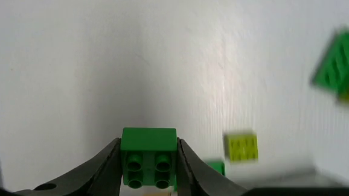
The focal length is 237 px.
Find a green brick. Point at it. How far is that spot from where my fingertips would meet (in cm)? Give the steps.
Where the fingertips would meet: at (150, 144), depth ~ 14.9 cm
Green brick: at (148, 160), depth ~ 13.2 cm
Ahead = object depth - fingertip depth = 13.2 - 14.9 = -1.7 cm
Right of the fingertips ~ 0.0 cm
Down from the fingertips ~ 0.7 cm
Total distance = sqrt(ahead**2 + right**2 + down**2) = sqrt((-1.7)**2 + 0.0**2 + 0.7**2) = 1.8 cm
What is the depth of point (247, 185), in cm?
28.9
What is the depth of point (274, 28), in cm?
26.1
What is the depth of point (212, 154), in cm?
29.0
